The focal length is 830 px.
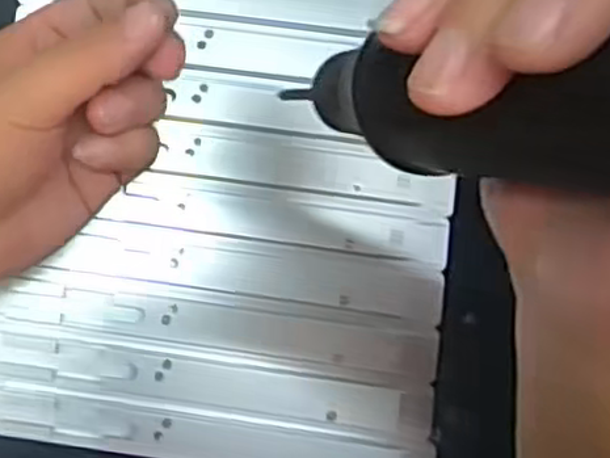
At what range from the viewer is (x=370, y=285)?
1.349ft

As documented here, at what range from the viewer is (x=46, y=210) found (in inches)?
12.64

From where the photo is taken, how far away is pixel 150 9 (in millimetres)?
289

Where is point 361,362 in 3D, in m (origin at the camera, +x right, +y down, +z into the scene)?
(0.021, 0.060, 0.411)

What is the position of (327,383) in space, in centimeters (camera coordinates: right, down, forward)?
(0.6, 6.9, 40.8)

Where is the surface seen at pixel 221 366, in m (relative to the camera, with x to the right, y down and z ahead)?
(-0.041, 0.063, 0.395)

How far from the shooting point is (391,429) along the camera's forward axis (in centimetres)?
41.9

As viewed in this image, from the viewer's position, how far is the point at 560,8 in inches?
5.86

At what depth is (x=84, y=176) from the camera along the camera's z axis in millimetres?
329

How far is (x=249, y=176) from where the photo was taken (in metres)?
0.402

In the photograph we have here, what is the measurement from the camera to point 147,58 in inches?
11.48

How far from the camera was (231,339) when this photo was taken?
39.6 centimetres
